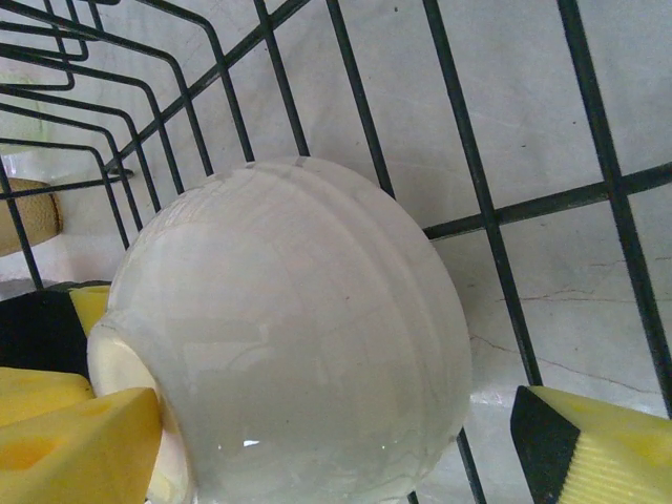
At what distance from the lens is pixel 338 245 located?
91 millimetres

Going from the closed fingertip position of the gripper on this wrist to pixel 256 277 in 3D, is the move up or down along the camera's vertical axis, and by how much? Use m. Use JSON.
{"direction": "up", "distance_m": 0.030}

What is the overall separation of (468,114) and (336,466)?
100 millimetres

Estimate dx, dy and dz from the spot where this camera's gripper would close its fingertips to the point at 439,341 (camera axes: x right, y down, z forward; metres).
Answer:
(0.023, -0.015, 0.002)

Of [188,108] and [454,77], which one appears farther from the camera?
[188,108]

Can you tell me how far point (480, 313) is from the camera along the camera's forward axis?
0.131 metres

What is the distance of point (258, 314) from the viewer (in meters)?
0.086

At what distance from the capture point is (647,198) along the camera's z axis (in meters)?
0.097

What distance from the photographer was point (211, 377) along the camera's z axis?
0.279 feet

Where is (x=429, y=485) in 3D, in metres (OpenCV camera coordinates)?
(0.039, 0.091, 0.161)

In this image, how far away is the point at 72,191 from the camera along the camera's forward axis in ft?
1.093

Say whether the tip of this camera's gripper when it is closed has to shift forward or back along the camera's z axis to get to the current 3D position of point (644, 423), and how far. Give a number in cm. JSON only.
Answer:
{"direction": "back", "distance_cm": 2.2}

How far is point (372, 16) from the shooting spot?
0.433 ft

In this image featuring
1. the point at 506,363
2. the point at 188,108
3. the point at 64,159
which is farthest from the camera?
the point at 64,159

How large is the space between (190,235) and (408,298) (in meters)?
0.052

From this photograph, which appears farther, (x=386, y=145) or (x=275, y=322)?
(x=386, y=145)

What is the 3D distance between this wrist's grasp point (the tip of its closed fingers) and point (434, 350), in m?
0.026

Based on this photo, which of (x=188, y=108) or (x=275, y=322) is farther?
(x=188, y=108)

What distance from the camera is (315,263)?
9.0cm

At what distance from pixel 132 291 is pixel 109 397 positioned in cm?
2.5

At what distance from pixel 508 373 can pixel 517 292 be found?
2.7 centimetres

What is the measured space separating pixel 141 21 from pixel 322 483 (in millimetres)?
236

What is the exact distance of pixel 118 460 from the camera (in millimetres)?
76

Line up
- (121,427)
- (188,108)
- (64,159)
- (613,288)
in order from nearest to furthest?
(121,427) < (613,288) < (188,108) < (64,159)

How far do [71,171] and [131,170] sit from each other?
0.346 ft

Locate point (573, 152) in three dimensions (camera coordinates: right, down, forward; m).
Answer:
(0.062, -0.026, 0.105)

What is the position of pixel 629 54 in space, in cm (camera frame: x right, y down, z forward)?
(6.8, -4.6, 9.4)
